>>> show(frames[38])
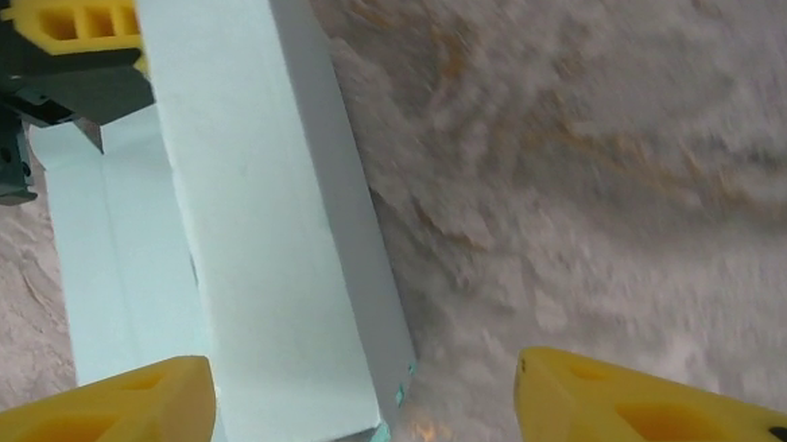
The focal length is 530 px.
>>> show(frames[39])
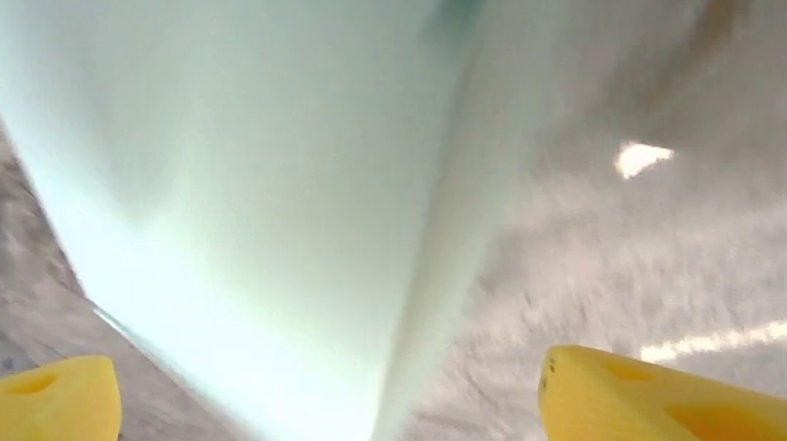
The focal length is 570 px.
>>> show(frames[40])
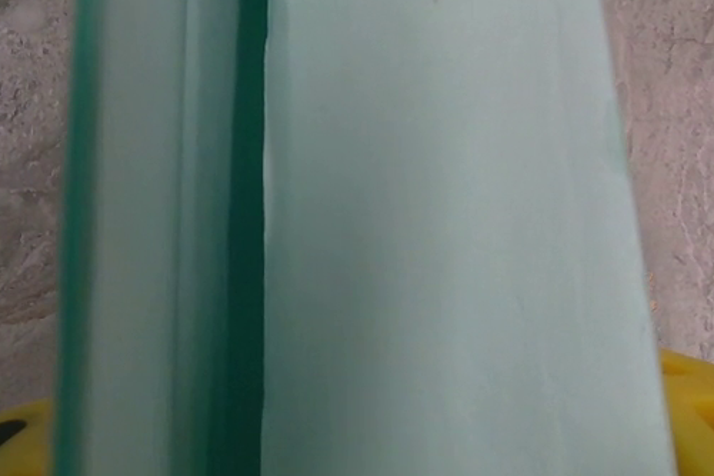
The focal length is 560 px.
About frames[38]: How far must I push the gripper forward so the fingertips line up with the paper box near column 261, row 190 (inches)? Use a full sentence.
Measured along the approach axis, the fingertips are short of the paper box near column 261, row 190 by 2.2 inches.
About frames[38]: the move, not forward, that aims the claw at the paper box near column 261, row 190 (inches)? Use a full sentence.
To point right at the paper box near column 261, row 190, I need to shift 1.0 inches to the left and 0.3 inches up.
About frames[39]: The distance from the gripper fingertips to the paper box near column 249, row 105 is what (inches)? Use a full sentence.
The gap between the jaw tips and the paper box near column 249, row 105 is about 2.5 inches.
